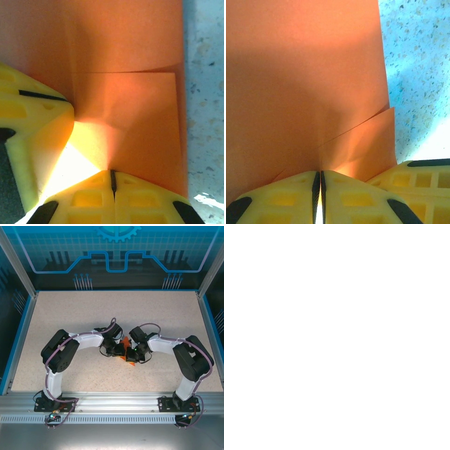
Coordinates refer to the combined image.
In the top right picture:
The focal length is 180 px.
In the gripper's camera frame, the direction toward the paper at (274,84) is up.
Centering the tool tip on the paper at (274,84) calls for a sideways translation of 1.6 cm left.
